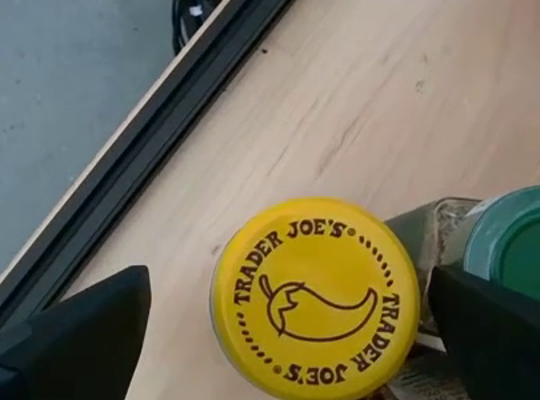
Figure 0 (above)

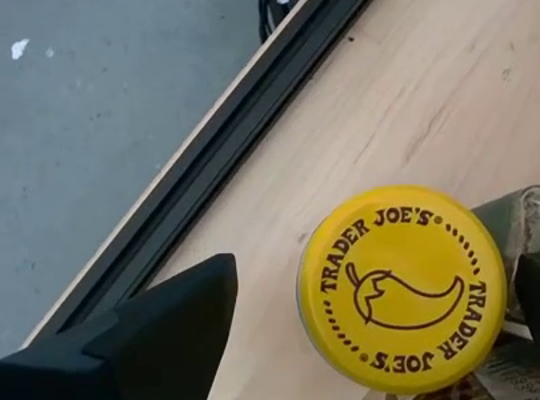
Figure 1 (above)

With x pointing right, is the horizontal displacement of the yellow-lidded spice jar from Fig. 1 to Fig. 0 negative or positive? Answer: Negative.
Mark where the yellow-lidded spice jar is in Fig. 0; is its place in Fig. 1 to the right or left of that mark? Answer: Right.
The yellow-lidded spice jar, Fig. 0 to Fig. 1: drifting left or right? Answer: Right.
